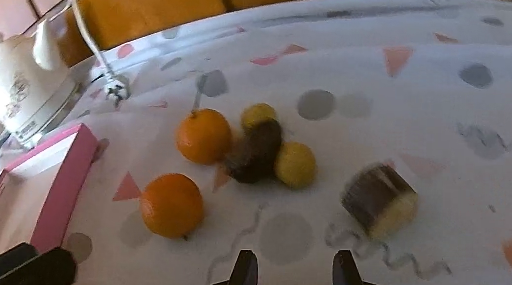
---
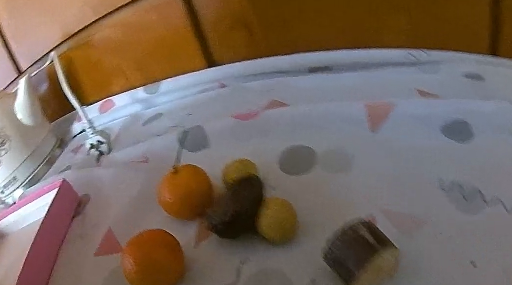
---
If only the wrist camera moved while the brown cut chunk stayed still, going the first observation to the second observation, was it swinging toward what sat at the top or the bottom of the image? the top
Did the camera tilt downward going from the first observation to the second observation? no
